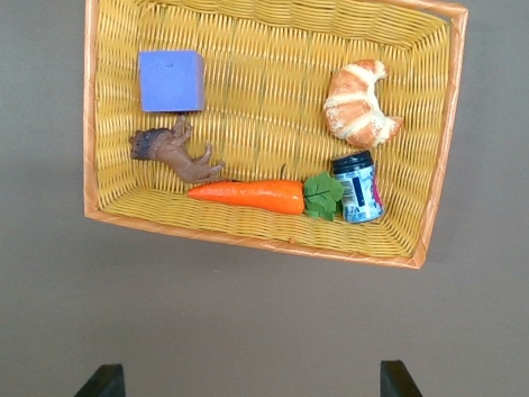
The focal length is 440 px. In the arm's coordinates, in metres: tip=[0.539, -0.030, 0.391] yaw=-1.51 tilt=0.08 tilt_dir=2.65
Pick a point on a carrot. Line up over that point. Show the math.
Carrot: at (276, 196)
Where the gripper would land: (284, 205)
Error right in the picture ≈ -0.008 m
Error up in the picture ≈ 0.010 m
Picture right, in the arm's axes = (cos(yaw), sin(yaw)) = (cos(-1.51), sin(-1.51)) = (0.061, -0.998)
Picture up, in the arm's axes = (-sin(yaw), cos(yaw)) = (0.998, 0.061)
Move = error right × picture right + error up × picture up = -0.008 × (0.061, -0.998) + 0.010 × (0.998, 0.061) = (0.009, 0.009) m
Goal = tip + move = (0.539, -0.030) + (0.009, 0.009) = (0.548, -0.021) m
Length of the move = √(0.009² + 0.009²) = 0.013 m
Lined up already (within 0.02 m)? 0.013 < 0.02, so yes
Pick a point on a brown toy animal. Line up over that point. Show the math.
Brown toy animal: at (160, 145)
Where the gripper would land: (284, 205)
Error right in the picture ≈ -0.142 m
Error up in the picture ≈ 0.070 m
Picture right, in the arm's axes = (cos(yaw), sin(yaw)) = (cos(-1.51), sin(-1.51)) = (0.061, -0.998)
Picture up, in the arm's axes = (-sin(yaw), cos(yaw)) = (0.998, 0.061)
Move = error right × picture right + error up × picture up = -0.142 × (0.061, -0.998) + 0.070 × (0.998, 0.061) = (0.061, 0.146) m
Goal = tip + move = (0.539, -0.030) + (0.061, 0.146) = (0.600, 0.116) m
Length of the move = √(0.061² + 0.146²) = 0.158 m
Lined up already (within 0.02 m)? 0.158 ≥ 0.02, so no
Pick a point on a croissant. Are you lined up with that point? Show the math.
Croissant: at (356, 120)
Where the gripper would land: (284, 205)
Error right in the picture ≈ 0.081 m
Error up in the picture ≈ 0.095 m
Picture right, in the arm's axes = (cos(yaw), sin(yaw)) = (cos(-1.51), sin(-1.51)) = (0.061, -0.998)
Picture up, in the arm's axes = (-sin(yaw), cos(yaw)) = (0.998, 0.061)
Move = error right × picture right + error up × picture up = 0.081 × (0.061, -0.998) + 0.095 × (0.998, 0.061) = (0.100, -0.075) m
Goal = tip + move = (0.539, -0.030) + (0.100, -0.075) = (0.639, -0.105) m
Length of the move = √(0.100² + (-0.075)²) = 0.125 m
Lined up (within 0.02 m)? 0.125 ≥ 0.02, so no
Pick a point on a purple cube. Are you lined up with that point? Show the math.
Purple cube: at (172, 73)
Where the gripper would land: (284, 205)
Error right in the picture ≈ -0.115 m
Error up in the picture ≈ 0.146 m
Picture right, in the arm's axes = (cos(yaw), sin(yaw)) = (cos(-1.51), sin(-1.51)) = (0.061, -0.998)
Picture up, in the arm's axes = (-sin(yaw), cos(yaw)) = (0.998, 0.061)
Move = error right × picture right + error up × picture up = -0.115 × (0.061, -0.998) + 0.146 × (0.998, 0.061) = (0.139, 0.124) m
Goal = tip + move = (0.539, -0.030) + (0.139, 0.124) = (0.678, 0.094) m
Length of the move = √(0.139² + 0.124²) = 0.186 m
Lined up (within 0.02 m)? 0.186 ≥ 0.02, so no
